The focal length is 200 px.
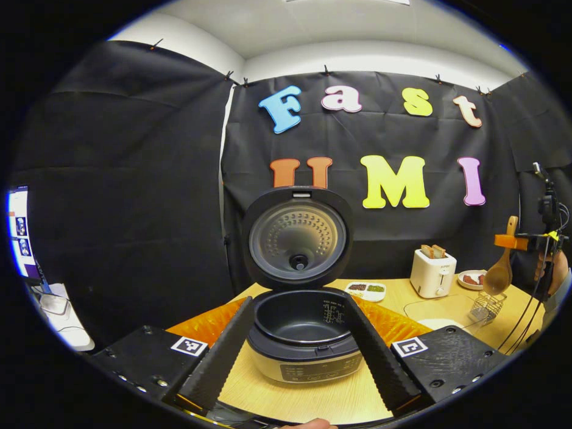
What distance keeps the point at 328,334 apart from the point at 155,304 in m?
0.835

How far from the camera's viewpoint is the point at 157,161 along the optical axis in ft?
2.459

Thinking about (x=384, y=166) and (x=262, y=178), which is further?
(x=262, y=178)

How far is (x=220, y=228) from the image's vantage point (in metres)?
1.033

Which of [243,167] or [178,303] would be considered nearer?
[178,303]

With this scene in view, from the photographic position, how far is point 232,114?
41.12 inches

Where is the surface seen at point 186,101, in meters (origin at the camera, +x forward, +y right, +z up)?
(0.805, -0.586, 0.713)

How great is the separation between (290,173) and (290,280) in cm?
71.0

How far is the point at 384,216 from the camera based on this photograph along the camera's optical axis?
856mm

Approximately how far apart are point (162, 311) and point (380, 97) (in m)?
1.758

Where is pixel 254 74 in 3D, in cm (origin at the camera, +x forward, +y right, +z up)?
(105.9, -27.3, 116.3)

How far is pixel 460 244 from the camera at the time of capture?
0.701m

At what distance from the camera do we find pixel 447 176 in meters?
0.737

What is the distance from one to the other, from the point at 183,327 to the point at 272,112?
3.937 feet

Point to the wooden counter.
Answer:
(307, 405)

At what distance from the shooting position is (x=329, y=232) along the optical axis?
379 millimetres

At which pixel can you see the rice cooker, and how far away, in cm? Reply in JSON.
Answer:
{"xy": [303, 341], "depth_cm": 22.7}

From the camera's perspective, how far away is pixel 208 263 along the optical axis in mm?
957
